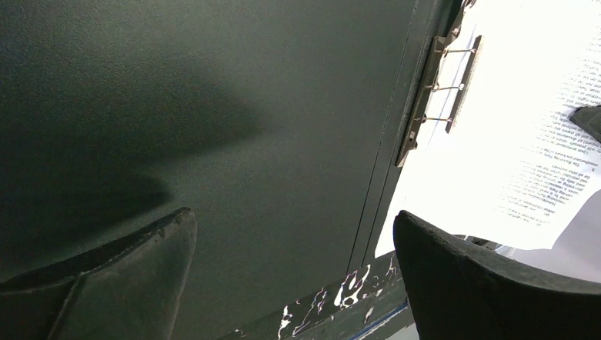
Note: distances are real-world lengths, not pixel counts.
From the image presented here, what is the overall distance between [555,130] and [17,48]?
379 mm

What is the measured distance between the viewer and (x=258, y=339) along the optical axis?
0.262 m

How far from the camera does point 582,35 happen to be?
27.3cm

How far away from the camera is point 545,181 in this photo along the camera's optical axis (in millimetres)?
319

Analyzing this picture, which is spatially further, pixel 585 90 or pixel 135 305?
pixel 585 90

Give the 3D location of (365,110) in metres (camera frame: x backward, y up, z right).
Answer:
(-0.214, 0.038, 0.041)

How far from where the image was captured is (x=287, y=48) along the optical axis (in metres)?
0.160

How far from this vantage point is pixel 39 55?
10.7 centimetres

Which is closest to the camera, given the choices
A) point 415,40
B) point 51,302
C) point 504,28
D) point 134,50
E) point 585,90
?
point 51,302

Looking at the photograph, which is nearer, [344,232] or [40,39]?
[40,39]

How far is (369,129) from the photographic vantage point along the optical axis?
22.6cm

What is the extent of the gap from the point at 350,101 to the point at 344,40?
0.037 metres

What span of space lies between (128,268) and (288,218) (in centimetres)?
13.0

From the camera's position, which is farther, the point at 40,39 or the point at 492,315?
the point at 40,39

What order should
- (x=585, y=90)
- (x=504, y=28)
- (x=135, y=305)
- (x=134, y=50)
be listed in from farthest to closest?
(x=585, y=90) → (x=504, y=28) → (x=134, y=50) → (x=135, y=305)

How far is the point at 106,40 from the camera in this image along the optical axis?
11.6cm

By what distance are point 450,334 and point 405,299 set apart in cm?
38.7

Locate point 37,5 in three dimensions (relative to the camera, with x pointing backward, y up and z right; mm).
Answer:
(-101, 50, -81)

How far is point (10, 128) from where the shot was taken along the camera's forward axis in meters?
0.110

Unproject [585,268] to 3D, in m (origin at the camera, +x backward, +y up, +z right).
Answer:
(-0.629, -0.190, 0.548)

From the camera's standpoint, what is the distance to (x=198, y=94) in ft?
0.472

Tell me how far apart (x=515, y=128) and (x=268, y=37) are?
26.4 cm

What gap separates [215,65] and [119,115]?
0.143 feet
